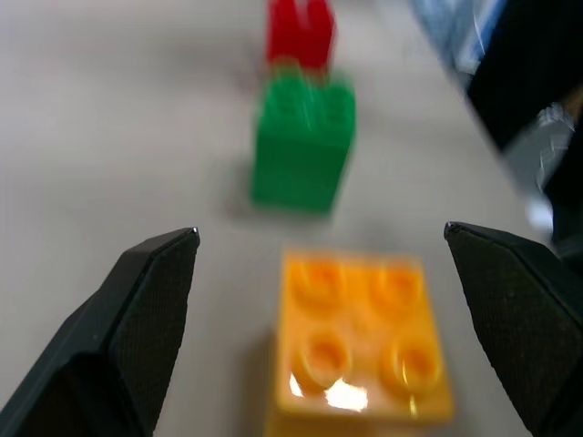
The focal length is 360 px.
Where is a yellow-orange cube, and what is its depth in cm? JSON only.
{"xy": [360, 341], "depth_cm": 7.8}
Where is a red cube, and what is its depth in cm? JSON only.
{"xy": [300, 37], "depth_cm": 16.4}
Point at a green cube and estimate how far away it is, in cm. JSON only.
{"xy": [302, 140], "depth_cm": 11.6}
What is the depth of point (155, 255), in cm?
7.4
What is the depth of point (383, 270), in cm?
8.7
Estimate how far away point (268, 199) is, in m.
0.136
